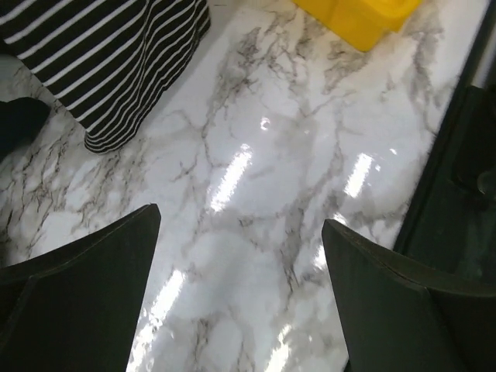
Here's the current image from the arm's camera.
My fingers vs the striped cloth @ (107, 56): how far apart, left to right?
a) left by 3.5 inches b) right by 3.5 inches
a) left by 3.5 inches
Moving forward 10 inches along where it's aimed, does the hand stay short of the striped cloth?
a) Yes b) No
b) No
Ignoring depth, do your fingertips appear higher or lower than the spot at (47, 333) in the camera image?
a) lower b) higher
b) higher
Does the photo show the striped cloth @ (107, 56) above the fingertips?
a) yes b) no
a) yes
